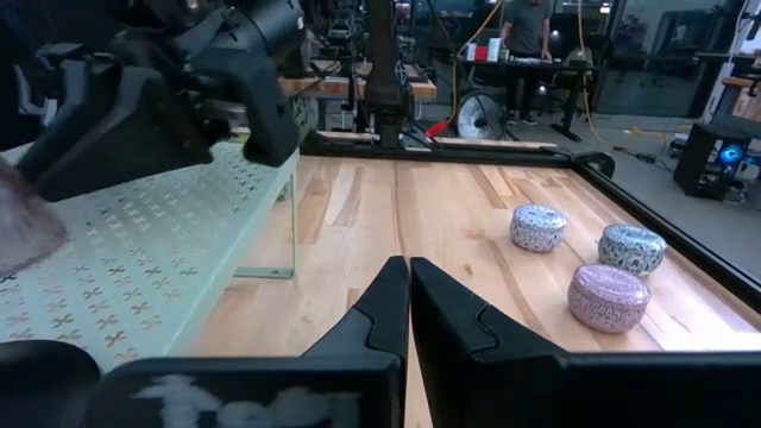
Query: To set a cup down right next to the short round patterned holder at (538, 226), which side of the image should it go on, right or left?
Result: Right
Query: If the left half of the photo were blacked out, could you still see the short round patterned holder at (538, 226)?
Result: Yes
